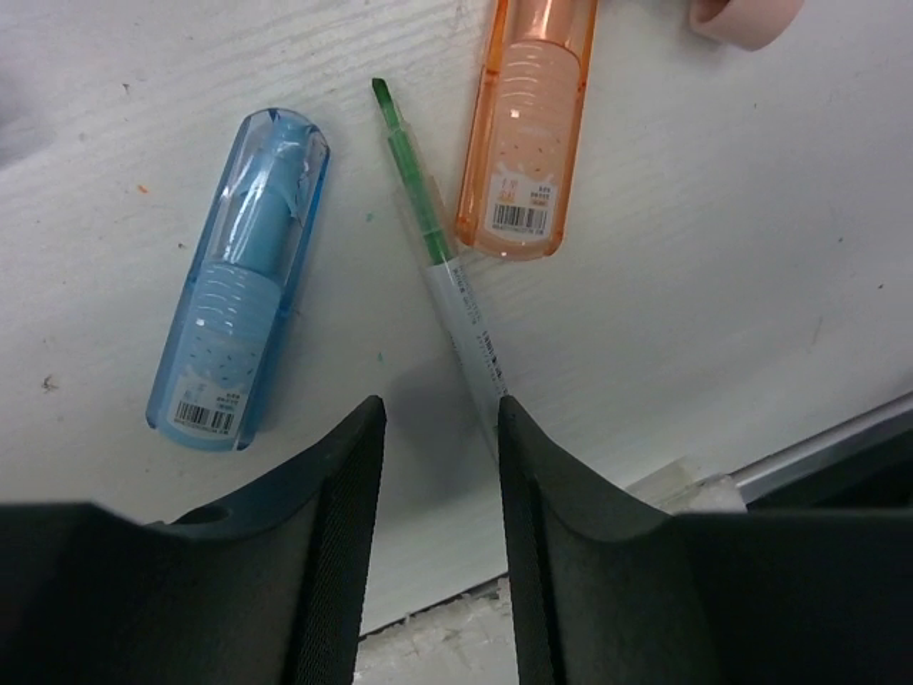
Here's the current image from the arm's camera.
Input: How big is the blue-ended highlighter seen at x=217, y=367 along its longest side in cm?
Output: Approximately 8.5 cm
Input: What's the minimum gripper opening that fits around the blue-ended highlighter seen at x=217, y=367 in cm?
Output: Approximately 2.4 cm
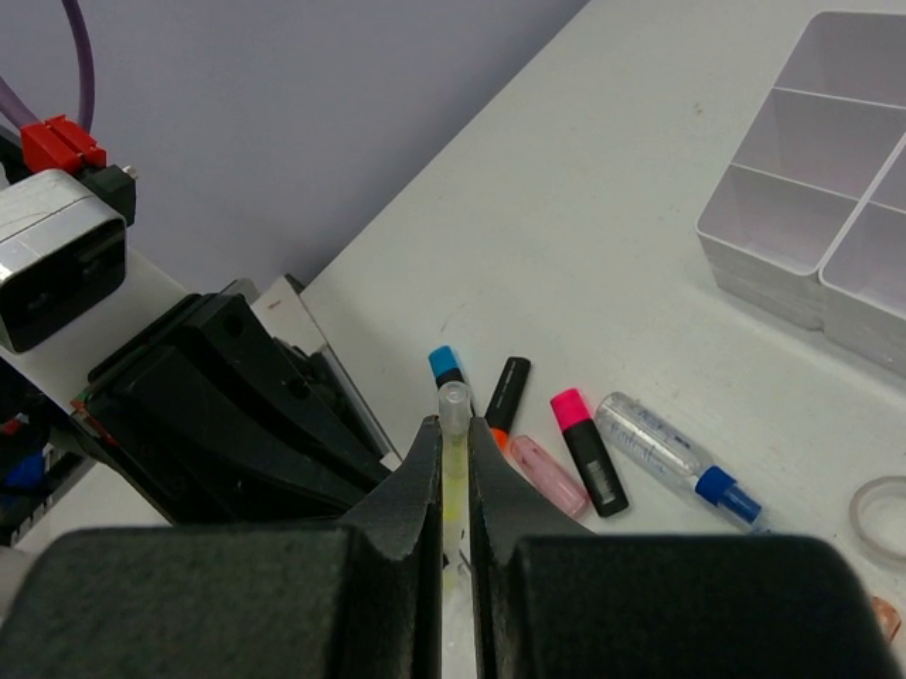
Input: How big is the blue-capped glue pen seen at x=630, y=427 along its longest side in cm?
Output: Approximately 13.2 cm
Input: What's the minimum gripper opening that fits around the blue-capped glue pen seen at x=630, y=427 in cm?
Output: Approximately 3.4 cm
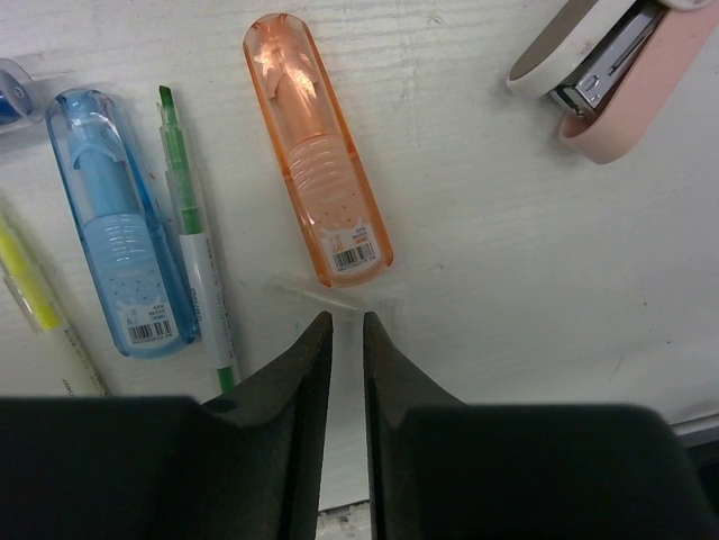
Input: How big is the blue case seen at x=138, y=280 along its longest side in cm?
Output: Approximately 8.5 cm
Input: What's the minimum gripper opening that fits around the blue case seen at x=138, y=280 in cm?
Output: Approximately 2.5 cm
